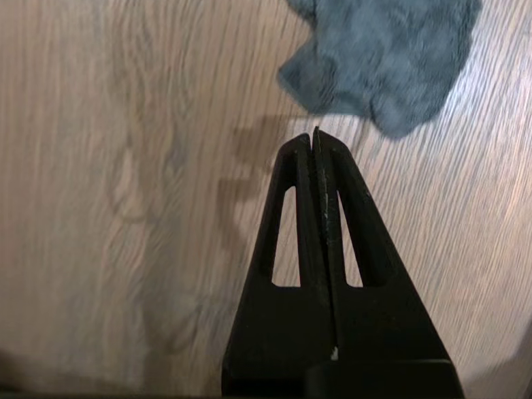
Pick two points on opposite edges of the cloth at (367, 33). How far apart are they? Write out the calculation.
Actual span: about 13.7 cm
Opposite edges: (292, 10), (465, 64)
Apparent span = sqrt((465 - 292)^2 + (64 - 10)^2) = 181 px
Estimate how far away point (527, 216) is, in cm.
38.4
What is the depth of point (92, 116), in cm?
38.0
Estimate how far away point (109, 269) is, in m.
0.42
